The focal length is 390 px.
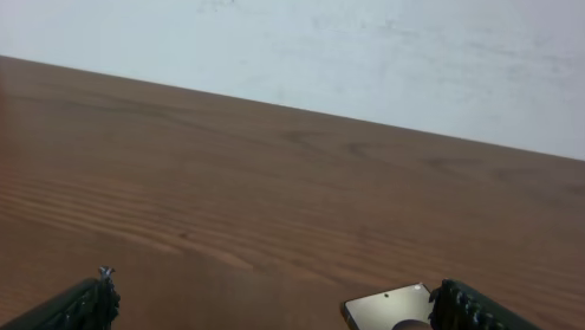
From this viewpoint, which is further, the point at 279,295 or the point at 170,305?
the point at 279,295

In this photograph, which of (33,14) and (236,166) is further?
(33,14)

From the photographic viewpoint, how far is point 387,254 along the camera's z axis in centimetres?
36.4

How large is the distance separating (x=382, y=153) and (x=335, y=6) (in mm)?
216

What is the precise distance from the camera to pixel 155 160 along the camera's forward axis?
43.5cm

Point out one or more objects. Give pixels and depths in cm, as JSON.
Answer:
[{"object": "white wall", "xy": [368, 34], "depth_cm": 55.8}]

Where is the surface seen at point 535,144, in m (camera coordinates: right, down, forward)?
(0.386, -0.032, 0.625)

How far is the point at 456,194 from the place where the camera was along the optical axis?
0.47m

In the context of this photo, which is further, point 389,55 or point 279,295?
point 389,55

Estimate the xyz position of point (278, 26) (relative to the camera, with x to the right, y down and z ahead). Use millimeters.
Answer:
(-22, -202, 561)

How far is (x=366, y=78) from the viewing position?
59.1cm

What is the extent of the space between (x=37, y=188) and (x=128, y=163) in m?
0.09

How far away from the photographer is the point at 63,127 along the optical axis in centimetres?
46.2

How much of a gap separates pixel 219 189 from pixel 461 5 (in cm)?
41.1

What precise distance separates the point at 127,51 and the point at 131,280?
0.43 m

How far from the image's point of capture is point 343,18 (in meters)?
0.55

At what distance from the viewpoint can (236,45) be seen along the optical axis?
22.83 inches

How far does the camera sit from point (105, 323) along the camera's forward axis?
3.73 inches
